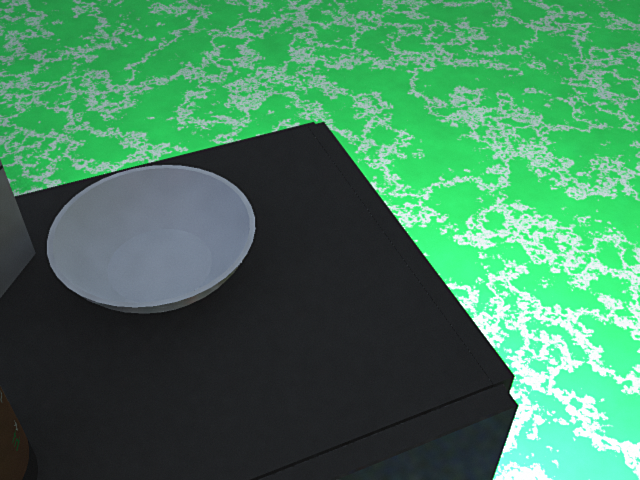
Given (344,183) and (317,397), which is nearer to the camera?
(317,397)

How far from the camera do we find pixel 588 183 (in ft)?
4.48

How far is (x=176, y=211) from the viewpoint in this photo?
0.44 m

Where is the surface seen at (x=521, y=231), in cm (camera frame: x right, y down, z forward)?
(34.8, -1.5, 127.2)

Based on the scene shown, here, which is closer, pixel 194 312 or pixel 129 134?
pixel 194 312

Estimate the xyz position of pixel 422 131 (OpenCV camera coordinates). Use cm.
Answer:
(20.5, -21.8, 147.8)

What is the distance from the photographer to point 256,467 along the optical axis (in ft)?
1.10

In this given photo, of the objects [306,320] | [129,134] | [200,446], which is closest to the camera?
[200,446]

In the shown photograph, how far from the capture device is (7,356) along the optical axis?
0.38 m

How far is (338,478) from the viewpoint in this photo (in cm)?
33.1

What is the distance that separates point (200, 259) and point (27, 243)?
9.8 centimetres

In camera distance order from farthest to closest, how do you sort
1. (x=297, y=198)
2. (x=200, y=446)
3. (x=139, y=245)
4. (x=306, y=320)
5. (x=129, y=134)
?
(x=129, y=134), (x=297, y=198), (x=139, y=245), (x=306, y=320), (x=200, y=446)

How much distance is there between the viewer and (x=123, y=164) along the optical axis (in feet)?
4.58

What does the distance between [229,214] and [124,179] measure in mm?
66

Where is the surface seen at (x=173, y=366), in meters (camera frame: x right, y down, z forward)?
(-0.074, 0.064, 0.374)

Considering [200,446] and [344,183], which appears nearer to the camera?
[200,446]

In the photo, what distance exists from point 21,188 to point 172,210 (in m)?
1.02

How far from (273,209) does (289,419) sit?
0.15m

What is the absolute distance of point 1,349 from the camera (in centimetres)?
38.1

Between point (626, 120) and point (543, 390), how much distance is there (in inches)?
28.58

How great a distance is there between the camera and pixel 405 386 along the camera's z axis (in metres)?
0.37

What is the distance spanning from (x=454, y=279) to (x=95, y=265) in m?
0.85

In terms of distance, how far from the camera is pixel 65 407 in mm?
356
